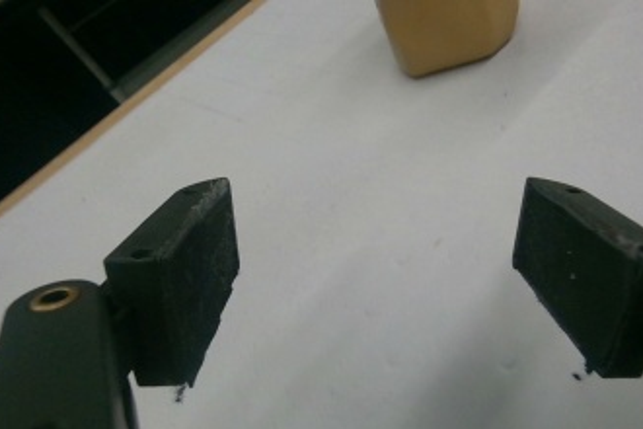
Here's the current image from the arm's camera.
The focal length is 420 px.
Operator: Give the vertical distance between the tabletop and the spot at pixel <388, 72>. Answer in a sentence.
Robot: The spot at pixel <388, 72> is 0.000m above the tabletop.
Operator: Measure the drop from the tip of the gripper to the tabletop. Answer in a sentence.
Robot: The tool tip's height over the tabletop is 0.053m.
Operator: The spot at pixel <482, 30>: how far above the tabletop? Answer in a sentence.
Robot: Measured up from the tabletop, the spot at pixel <482, 30> is at 0.018m.
